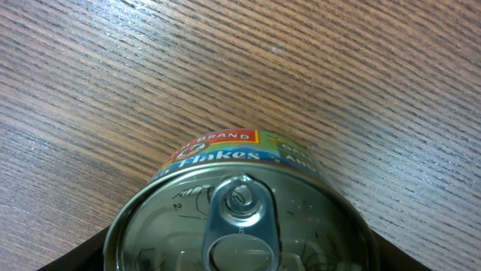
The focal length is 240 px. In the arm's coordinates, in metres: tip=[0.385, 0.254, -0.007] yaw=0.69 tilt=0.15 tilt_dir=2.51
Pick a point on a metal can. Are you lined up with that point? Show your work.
Metal can: at (239, 208)
Where the gripper would land: (238, 216)
Offset right in the image ≈ 0.002 m
Offset up in the image ≈ 0.026 m
Image right, in the arm's axes = (cos(yaw), sin(yaw)) = (cos(0.69), sin(0.69)) = (0.771, 0.637)
Image up, in the arm's axes = (-sin(yaw), cos(yaw)) = (-0.637, 0.771)
Move = offset right × image right + offset up × image up = 0.002 × (0.771, 0.637) + 0.026 × (-0.637, 0.771) = (-0.015, 0.021) m
Goal = tip + move = (0.385, 0.254) + (-0.015, 0.021) = (0.370, 0.275) m
Distance to move = √((-0.015)² + 0.021²) = 0.026 m
Lined up (within 0.02 m)? 0.026 ≥ 0.02, so no
